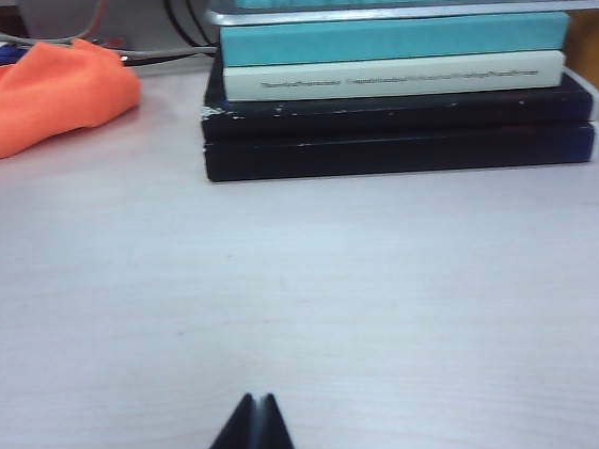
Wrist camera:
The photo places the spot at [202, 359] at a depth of 242 millimetres.
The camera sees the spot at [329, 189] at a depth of 354 millimetres.
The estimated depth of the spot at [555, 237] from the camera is 303 millimetres.
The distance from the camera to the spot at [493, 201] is 334 millimetres.
